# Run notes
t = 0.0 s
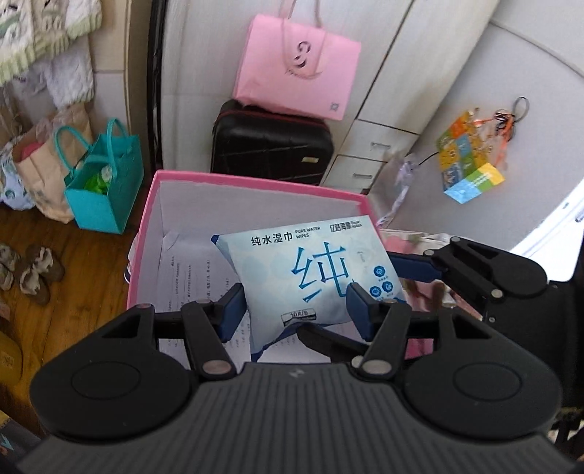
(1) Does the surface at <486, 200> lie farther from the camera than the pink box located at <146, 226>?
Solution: yes
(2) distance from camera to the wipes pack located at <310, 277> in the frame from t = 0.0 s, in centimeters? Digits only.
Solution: 16.2
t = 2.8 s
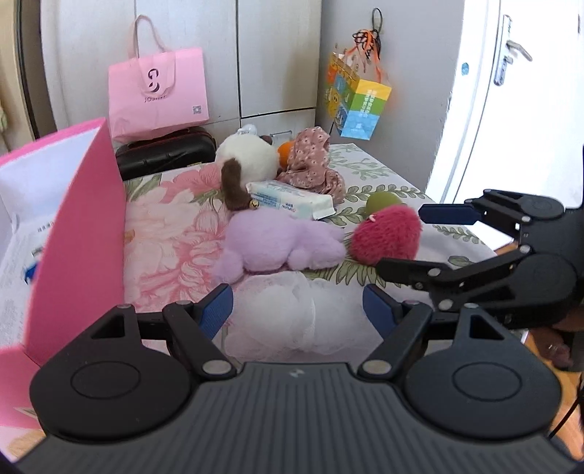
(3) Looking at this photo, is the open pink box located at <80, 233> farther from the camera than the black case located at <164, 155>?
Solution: no
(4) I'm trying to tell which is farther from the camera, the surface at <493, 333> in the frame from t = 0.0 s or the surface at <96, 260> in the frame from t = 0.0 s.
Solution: surface at <96, 260> in the frame from t = 0.0 s
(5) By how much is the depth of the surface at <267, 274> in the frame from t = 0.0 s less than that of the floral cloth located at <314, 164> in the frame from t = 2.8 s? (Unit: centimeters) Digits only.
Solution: 10.5
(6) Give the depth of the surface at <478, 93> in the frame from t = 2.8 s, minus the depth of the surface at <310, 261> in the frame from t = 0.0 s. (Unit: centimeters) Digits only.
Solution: 36.0
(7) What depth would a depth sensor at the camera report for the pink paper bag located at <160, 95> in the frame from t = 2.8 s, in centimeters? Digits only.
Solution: 68.3
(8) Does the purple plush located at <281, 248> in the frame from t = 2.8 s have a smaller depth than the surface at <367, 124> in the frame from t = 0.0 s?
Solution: yes
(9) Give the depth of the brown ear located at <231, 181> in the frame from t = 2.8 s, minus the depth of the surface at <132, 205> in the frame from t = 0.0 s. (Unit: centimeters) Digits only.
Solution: -56.4
